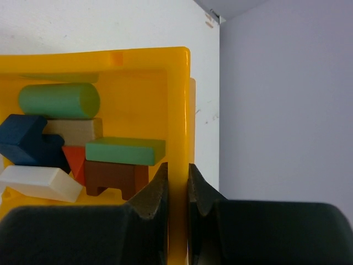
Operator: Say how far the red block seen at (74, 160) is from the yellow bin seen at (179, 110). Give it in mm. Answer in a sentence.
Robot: The distance separating the red block seen at (74, 160) and the yellow bin seen at (179, 110) is roughly 95 millimeters.
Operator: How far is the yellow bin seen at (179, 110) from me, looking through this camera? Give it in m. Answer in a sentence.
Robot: Seen from the camera, the yellow bin seen at (179, 110) lies at a depth of 0.105 meters.
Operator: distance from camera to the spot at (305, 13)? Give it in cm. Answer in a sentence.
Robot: Relative to the camera, the spot at (305, 13) sits at a depth of 41.9 centimeters.
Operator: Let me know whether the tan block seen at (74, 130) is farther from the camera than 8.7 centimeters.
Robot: yes
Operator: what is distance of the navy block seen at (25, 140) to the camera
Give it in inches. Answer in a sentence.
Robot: From where the picture was taken, the navy block seen at (25, 140) is about 5.2 inches away.
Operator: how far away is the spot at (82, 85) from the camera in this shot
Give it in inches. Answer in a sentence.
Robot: From the viewpoint of this photo, the spot at (82, 85) is 5.9 inches away.
